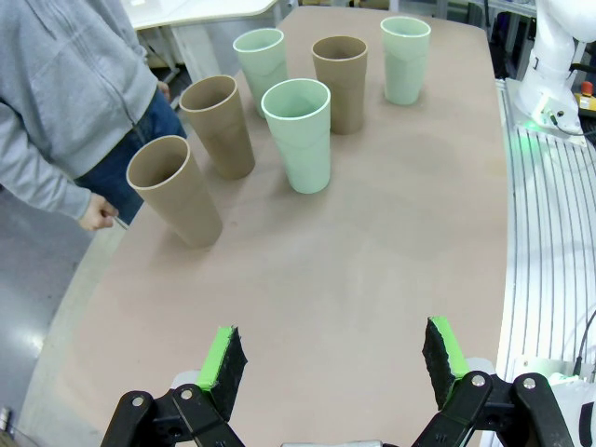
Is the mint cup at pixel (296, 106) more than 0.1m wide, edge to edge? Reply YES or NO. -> NO.
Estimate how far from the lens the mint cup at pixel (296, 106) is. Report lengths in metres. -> 0.461
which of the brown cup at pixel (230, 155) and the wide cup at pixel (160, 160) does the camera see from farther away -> brown cup
